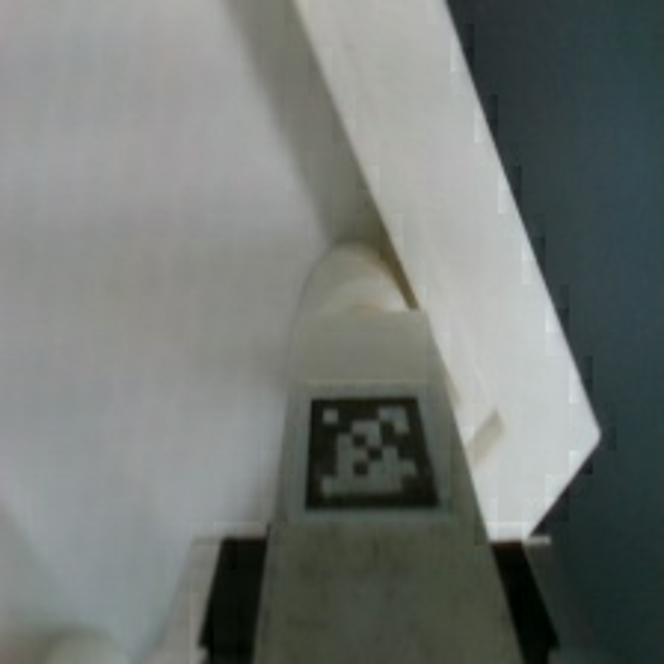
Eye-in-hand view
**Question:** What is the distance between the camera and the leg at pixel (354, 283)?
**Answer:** Around 11.8 centimeters.

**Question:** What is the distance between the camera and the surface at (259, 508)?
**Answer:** Around 14.9 centimeters.

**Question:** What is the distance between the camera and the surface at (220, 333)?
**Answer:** Around 13.9 centimeters.

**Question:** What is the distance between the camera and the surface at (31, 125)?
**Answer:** Around 12.5 centimeters.

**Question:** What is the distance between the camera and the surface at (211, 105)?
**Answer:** Around 12.8 centimeters.

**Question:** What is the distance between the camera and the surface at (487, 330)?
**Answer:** Around 11.8 centimeters.

